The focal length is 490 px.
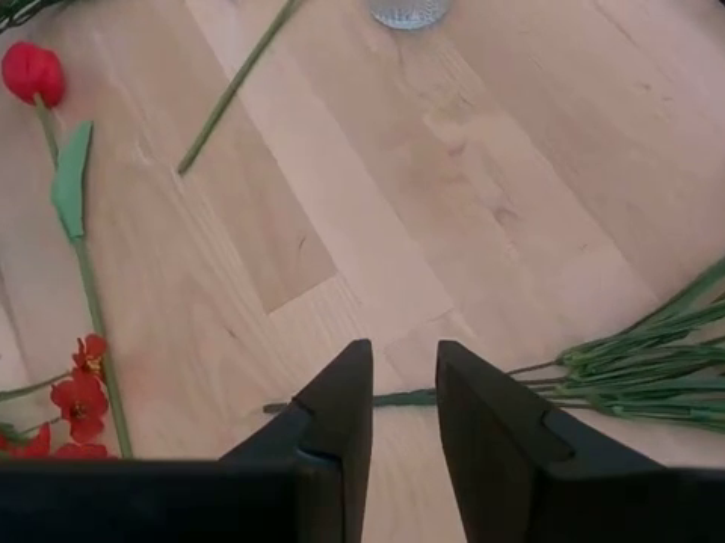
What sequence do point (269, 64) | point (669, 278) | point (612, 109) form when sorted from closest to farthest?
point (669, 278)
point (612, 109)
point (269, 64)

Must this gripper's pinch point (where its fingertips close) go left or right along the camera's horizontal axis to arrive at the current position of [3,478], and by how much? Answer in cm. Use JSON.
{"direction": "left", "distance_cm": 3.5}

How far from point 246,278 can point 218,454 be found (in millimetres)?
98

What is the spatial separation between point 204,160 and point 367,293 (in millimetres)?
140

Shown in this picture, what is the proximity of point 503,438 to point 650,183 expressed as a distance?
26.4 cm

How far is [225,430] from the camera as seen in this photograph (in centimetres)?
25.6

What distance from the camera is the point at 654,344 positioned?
242mm

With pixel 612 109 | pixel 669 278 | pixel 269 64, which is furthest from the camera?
pixel 269 64

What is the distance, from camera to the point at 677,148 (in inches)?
11.00

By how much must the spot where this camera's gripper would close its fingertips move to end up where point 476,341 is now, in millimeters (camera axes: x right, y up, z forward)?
(50, -18, 148)

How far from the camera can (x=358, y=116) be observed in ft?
1.016

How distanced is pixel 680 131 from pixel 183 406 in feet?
1.069

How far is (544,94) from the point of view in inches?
11.84

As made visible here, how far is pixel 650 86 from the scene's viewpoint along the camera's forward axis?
0.966 feet

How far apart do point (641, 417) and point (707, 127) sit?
0.176 meters

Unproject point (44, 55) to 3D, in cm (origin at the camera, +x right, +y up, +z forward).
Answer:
(-21.7, 14.8, 32.5)

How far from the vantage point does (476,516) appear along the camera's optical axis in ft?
0.258

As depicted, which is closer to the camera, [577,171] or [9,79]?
[577,171]

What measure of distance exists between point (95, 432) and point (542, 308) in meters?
0.250

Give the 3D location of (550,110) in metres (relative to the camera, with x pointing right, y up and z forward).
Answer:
(0.116, 0.099, 0.296)

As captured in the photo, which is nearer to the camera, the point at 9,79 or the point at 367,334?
the point at 367,334

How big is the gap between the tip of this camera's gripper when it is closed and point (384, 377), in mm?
152

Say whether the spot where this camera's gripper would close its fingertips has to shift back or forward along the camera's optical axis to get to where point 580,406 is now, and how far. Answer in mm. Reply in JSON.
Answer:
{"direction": "forward", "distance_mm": 129}

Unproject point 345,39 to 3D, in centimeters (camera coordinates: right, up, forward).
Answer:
(-1.2, 15.9, 33.1)

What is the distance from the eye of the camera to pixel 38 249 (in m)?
0.303

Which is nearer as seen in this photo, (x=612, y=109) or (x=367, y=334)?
(x=367, y=334)

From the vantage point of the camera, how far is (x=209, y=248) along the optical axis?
291mm
